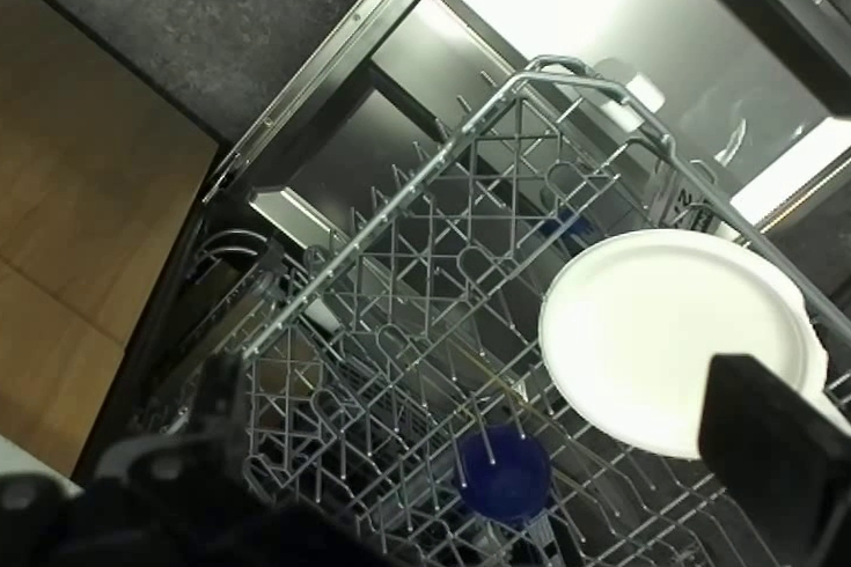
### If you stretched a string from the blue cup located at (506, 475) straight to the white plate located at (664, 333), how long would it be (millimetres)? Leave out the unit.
184

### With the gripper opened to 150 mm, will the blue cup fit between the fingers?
yes

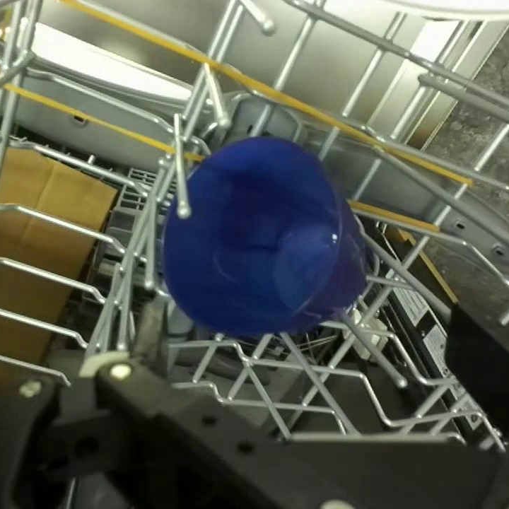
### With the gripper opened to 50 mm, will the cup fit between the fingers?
no

